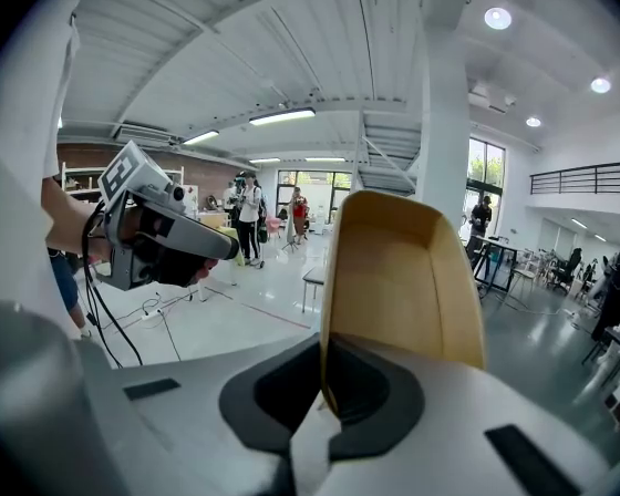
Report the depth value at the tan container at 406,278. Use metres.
roughly 0.141m
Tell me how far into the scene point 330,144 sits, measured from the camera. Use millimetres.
roughly 3951mm
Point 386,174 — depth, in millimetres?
roughly 1184mm
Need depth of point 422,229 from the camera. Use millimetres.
roughly 150mm
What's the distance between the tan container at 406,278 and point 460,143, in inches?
roughly 41.4in
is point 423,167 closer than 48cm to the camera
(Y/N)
N
